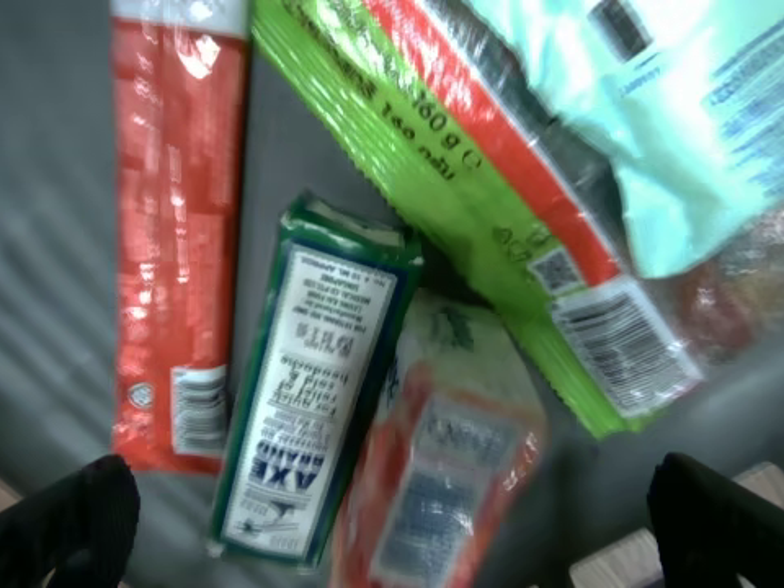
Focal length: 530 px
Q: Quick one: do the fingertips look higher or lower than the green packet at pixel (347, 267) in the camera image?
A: lower
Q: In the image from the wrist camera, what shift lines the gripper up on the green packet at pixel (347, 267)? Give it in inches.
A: left 0.4 inches, up 1.1 inches
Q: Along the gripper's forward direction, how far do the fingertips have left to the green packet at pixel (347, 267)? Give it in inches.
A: 1.2 inches
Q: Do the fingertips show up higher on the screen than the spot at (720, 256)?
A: no
